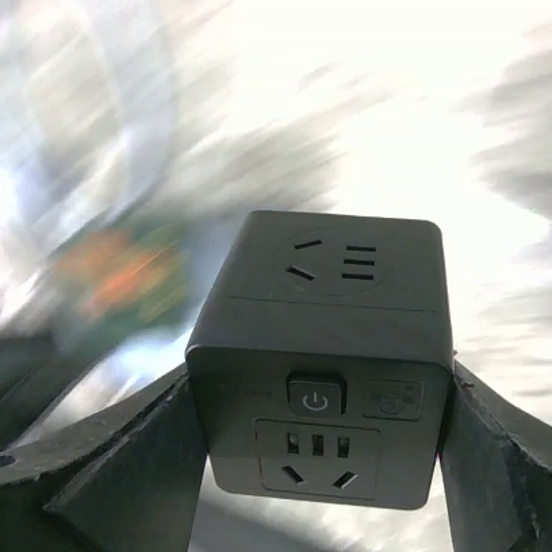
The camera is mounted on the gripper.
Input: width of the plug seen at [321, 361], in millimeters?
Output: roughly 56 millimeters
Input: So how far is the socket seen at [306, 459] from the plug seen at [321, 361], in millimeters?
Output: roughly 31 millimeters
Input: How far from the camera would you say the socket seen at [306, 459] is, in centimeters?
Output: roughly 13.0 centimeters
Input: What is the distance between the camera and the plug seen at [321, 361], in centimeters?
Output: roughly 11.3 centimeters
